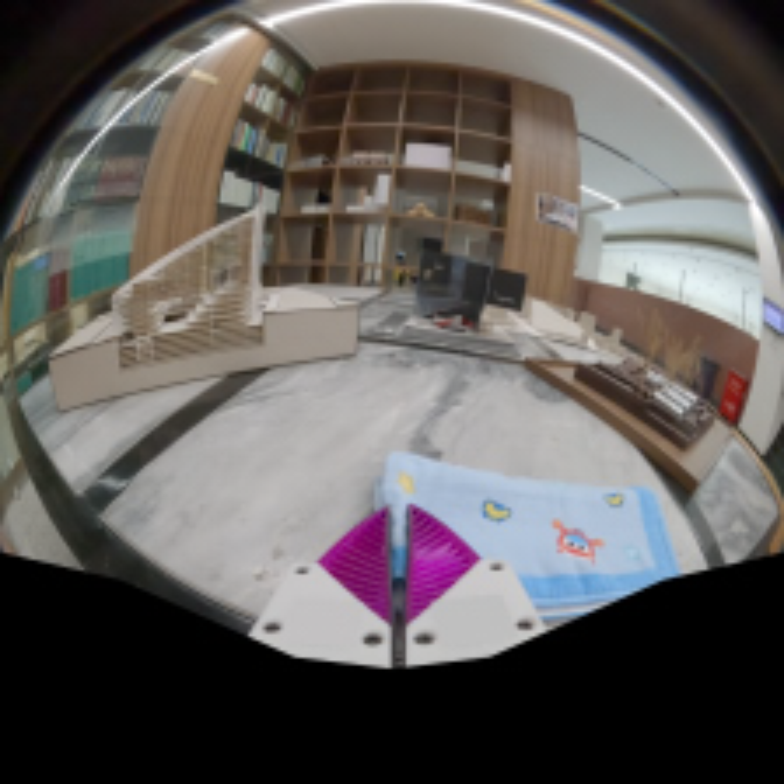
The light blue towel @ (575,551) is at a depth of 16.7cm.
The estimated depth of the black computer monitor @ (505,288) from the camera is 68.1cm.
